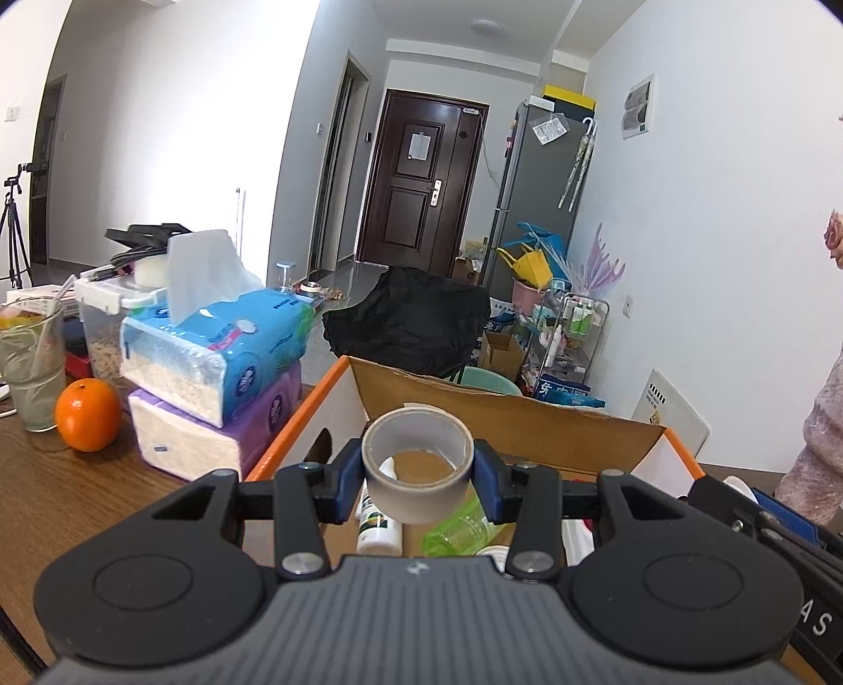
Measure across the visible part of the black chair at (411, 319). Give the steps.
Physical span: about 50.9 cm
Edges: (349, 306), (480, 335)
Apparent span = sqrt((480 - 349)^2 + (335 - 306)^2) = 134 px
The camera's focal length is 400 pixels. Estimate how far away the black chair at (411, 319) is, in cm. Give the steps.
Distance from the camera = focal length * physical span / apparent span = 400 * 50.9 / 134 = 151.9 cm
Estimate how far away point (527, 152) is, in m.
2.422
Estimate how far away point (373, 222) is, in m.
4.360
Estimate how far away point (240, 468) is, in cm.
23.8
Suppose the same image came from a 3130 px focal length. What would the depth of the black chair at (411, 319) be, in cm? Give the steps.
Distance from the camera = focal length * physical span / apparent span = 3130 * 50.9 / 134 = 1188.9 cm
